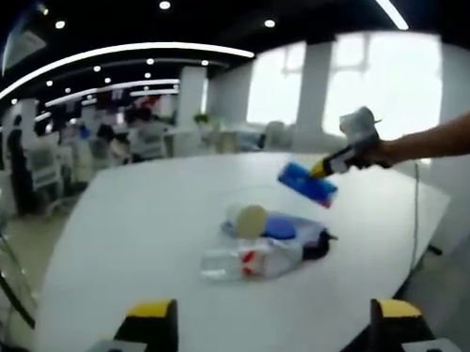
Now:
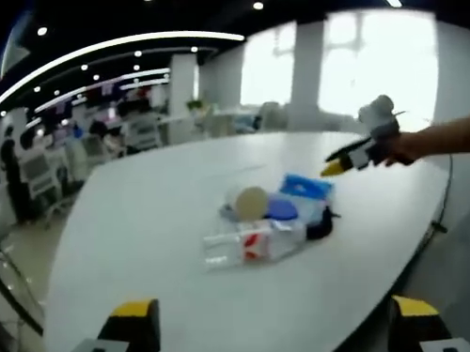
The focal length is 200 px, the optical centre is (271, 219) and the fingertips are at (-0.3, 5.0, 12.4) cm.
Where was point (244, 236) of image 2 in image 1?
[243, 252]
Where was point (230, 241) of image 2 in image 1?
[229, 256]
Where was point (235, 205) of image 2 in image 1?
[236, 221]
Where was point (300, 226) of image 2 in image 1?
[297, 246]
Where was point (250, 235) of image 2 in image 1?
[248, 251]
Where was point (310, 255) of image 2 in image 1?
[306, 274]
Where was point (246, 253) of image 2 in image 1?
[243, 268]
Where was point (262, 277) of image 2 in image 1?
[258, 292]
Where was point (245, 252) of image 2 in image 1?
[243, 268]
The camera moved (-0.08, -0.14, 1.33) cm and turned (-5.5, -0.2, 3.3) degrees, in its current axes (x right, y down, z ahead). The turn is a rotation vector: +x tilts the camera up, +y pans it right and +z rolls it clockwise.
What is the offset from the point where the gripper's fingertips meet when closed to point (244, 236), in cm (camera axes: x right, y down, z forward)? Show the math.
In image 1: (243, 252)
Lens distortion: small
Without the rotation = (243, 252) rotated by (5.5, 0.2, -3.3) degrees = (245, 234)
Shift in y = 234 − 236 = -2 px, too small to triangulate
Depth by eye ≈ 30.1 cm
Right of the camera = (x − centre x) × depth ÷ focal length = (244 − 271) × 30.1 ÷ 200 = -4.1 cm
Down from the camera = (y − centre y) × depth ÷ focal length = (236 − 219) × 30.1 ÷ 200 = 2.6 cm
Offset = (right, down, depth) − fingertips = (-4.1, 2.6, 30.1) − (-0.3, 5.0, 12.4) = (-3.8, -2.4, 17.7) cm
Between the fingers? no
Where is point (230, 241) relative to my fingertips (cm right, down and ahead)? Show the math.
In image 1: (229, 256)
Lens distortion: small
Without the rotation = (229, 256) rotated by (5.5, 0.2, -3.3) degrees = (232, 239)
Shift in x = 232 − 230 = 2 px, too small to triangulate
Depth by eye ≈ 31.1 cm
Right of the camera = (x − centre x) × depth ÷ focal length = (230 − 271) × 31.1 ÷ 200 = -6.4 cm
Down from the camera = (y − centre y) × depth ÷ focal length = (241 − 219) × 31.1 ÷ 200 = 3.4 cm
Offset = (right, down, depth) − fingertips = (-6.4, 3.4, 31.1) − (-0.3, 5.0, 12.4) = (-6.1, -1.6, 18.7) cm
Between the fingers? no
